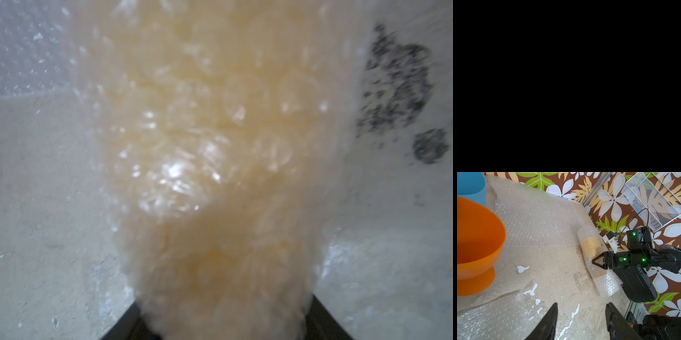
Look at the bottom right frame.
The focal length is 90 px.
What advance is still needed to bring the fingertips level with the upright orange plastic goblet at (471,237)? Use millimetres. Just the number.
80

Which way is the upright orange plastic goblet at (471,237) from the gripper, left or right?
left

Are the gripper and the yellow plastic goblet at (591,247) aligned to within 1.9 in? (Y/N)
N

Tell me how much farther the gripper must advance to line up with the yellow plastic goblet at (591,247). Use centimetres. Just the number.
33.5

